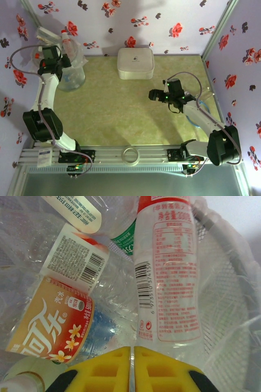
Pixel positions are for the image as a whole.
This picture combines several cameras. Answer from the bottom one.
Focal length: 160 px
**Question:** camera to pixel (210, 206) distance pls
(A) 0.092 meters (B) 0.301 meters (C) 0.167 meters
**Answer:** B

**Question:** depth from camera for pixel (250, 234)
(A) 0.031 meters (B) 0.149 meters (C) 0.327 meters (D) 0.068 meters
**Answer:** C

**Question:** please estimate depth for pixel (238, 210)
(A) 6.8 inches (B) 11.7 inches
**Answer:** B

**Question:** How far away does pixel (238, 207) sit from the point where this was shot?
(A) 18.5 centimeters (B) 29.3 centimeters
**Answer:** B

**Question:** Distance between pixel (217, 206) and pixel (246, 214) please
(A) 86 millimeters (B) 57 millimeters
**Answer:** B

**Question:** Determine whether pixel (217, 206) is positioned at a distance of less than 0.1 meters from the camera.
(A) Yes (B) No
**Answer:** B

